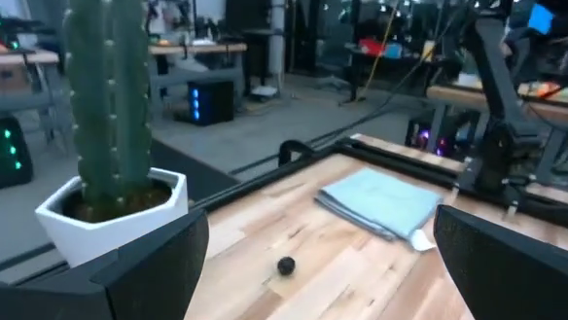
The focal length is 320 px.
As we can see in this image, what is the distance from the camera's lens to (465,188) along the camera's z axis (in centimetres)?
65.0

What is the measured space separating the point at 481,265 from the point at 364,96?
4.833 metres

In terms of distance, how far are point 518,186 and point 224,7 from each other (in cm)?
406.2

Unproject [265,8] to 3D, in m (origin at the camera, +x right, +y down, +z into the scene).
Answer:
(-0.258, -2.084, 4.359)

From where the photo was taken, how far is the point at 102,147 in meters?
0.296

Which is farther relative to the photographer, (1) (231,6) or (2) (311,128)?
(1) (231,6)

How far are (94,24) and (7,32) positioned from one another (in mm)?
3054

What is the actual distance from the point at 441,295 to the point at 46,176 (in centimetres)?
292.4

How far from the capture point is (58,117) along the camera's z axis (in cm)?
289.7

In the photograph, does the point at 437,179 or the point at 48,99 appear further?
the point at 48,99

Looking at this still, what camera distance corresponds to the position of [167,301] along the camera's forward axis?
8.0 cm

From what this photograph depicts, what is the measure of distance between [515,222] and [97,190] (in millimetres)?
683

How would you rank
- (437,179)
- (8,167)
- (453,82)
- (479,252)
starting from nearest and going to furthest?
1. (479,252)
2. (437,179)
3. (453,82)
4. (8,167)

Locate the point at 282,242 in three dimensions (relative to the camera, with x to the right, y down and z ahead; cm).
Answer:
(-0.2, 13.1, 49.5)

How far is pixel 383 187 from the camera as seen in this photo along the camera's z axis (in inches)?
25.93

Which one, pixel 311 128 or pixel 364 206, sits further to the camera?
pixel 311 128

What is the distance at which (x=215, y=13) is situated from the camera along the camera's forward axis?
4014 millimetres

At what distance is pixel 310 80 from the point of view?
5.389 meters

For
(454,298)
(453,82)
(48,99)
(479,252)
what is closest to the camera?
(479,252)

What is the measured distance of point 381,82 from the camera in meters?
4.390

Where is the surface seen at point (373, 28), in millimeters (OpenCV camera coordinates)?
(1260, -1833, 4389)

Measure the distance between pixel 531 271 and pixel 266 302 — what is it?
0.364 metres

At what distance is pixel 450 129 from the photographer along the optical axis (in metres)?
2.159
